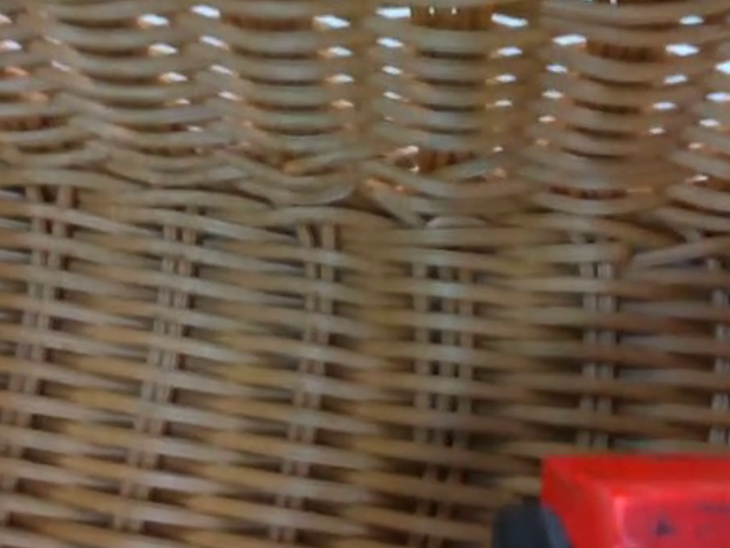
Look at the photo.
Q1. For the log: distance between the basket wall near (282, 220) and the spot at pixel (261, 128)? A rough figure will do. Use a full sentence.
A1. Taking depth into account, the basket wall near (282, 220) and the spot at pixel (261, 128) are 18 millimeters apart.

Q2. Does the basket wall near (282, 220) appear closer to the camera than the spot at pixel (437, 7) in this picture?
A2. No

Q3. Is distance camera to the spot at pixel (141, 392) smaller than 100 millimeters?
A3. No

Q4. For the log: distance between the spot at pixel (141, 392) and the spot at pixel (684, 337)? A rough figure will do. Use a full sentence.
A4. The estimated distance from the spot at pixel (684, 337) to the spot at pixel (141, 392) is 92 millimeters.

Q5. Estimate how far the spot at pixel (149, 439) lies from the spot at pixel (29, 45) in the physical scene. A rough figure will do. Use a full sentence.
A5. The straight-line distance between the spot at pixel (29, 45) and the spot at pixel (149, 439) is 66 millimeters.

